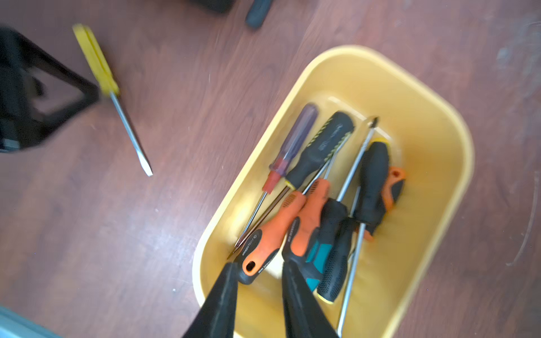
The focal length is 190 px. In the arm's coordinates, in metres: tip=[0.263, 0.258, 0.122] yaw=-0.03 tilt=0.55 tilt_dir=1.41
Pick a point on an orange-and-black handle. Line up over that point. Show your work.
Orange-and-black handle: pixel (269, 234)
Where the gripper would land: (254, 225)
Error right in the image: about 0.015 m
Error up in the image: about -0.005 m
Image right, in the arm's axes = (cos(yaw), sin(yaw)) = (cos(-0.03), sin(-0.03)) = (1.000, -0.030)
Image up, in the arm's axes = (-sin(yaw), cos(yaw)) = (0.030, 1.000)
Move = error right * image right + error up * image up = 0.015 * (1.000, -0.030) + (-0.005) * (0.030, 1.000) = (0.015, -0.005) m
New position = tip + move = (0.263, 0.258) + (0.015, -0.005) = (0.278, 0.253) m
Distance to move = sqrt(0.015^2 + (-0.005)^2) = 0.016 m
Lined up to begin with (within 0.02 m)? 0.016 < 0.02, so yes
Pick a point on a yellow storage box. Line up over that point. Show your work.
Yellow storage box: pixel (416, 96)
Where the gripper would land: (254, 225)
Error right in the image: about 0.145 m
Error up in the image: about 0.118 m
Image right, in the arm's axes = (cos(yaw), sin(yaw)) = (cos(-0.03), sin(-0.03)) = (1.000, -0.030)
Image up, in the arm's axes = (-sin(yaw), cos(yaw)) = (0.030, 1.000)
Move = error right * image right + error up * image up = 0.145 * (1.000, -0.030) + 0.118 * (0.030, 1.000) = (0.149, 0.114) m
New position = tip + move = (0.263, 0.258) + (0.149, 0.114) = (0.412, 0.372) m
Distance to move = sqrt(0.149^2 + 0.114^2) = 0.188 m
Lined up to begin with (within 0.02 m)? 0.188 >= 0.02, so no
